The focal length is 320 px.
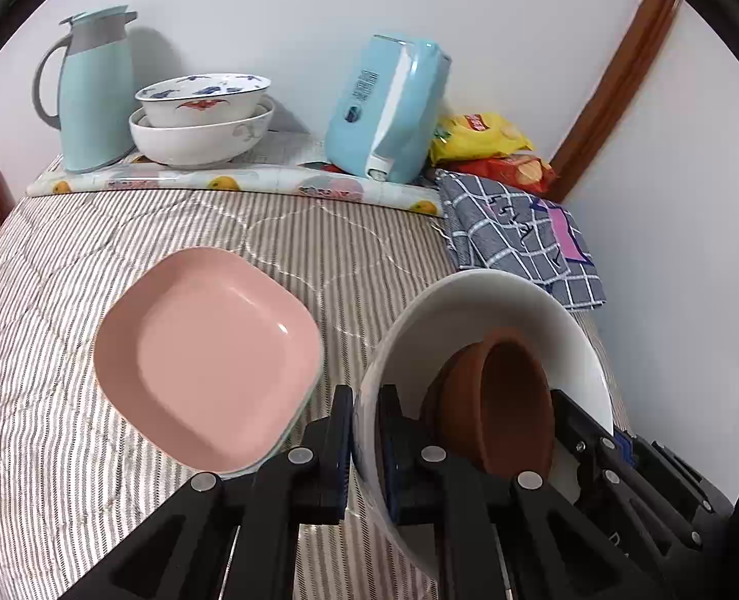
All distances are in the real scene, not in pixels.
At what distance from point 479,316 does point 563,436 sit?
0.231 ft

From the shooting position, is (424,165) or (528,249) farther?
(424,165)

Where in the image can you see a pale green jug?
[93, 92]

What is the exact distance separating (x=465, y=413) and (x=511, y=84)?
0.593 m

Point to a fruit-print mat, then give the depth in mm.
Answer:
[236,184], 315 mm

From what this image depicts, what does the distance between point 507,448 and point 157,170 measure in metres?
0.417

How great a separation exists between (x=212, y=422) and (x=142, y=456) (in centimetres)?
6.4

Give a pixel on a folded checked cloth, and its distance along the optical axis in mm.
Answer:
[517, 235], 379 mm

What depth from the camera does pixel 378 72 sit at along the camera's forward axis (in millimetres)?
300

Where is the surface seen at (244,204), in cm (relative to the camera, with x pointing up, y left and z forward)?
(10.9, 13.9, 32.1)

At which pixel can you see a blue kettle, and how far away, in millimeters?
[389, 107], 299 millimeters

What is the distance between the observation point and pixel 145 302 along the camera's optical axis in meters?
0.183

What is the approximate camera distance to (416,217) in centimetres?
39.5

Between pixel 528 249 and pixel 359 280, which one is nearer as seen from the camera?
pixel 359 280

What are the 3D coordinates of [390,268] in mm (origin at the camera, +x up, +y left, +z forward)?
(33, -22, 327)

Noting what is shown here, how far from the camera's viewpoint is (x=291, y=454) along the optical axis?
7.5 centimetres

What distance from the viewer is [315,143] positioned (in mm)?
445

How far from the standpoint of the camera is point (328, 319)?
268 millimetres

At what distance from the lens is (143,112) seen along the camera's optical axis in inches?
10.91

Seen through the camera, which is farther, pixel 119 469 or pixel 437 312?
pixel 119 469

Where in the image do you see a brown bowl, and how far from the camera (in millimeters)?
(502, 408), 128 millimeters

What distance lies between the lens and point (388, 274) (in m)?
0.321
